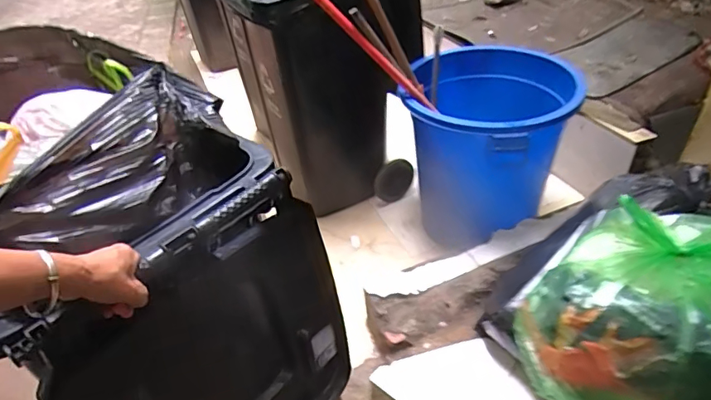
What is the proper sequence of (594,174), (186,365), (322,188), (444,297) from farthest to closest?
1. (322,188)
2. (594,174)
3. (444,297)
4. (186,365)

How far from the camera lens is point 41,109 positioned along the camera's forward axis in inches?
28.91

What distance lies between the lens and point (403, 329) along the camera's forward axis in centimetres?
135.1

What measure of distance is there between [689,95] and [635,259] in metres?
1.146

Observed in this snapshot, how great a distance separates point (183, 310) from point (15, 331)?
19.2cm

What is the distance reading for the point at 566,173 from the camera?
5.772ft

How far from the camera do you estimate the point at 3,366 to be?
143.6cm

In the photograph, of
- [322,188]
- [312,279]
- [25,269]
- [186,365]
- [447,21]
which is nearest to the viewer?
[25,269]

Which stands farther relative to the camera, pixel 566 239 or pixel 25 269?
pixel 566 239

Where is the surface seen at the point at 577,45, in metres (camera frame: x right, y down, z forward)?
(0.959, -0.666, 2.105)

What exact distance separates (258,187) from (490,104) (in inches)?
45.77

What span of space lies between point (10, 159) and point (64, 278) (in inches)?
8.98

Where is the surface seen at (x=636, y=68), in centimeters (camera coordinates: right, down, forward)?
(108.1, -50.5, 187.7)

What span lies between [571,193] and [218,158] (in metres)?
1.410

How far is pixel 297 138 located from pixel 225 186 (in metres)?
1.121

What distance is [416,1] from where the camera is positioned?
163.8cm

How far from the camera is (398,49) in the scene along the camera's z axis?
150.3 cm

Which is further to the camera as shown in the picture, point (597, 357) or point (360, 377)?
point (360, 377)

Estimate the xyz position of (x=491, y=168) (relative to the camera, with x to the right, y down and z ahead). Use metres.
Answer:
(0.402, -0.092, 1.441)

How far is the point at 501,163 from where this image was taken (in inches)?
54.09

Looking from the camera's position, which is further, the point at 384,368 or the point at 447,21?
the point at 447,21

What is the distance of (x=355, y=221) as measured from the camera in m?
1.847

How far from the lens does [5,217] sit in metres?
0.558
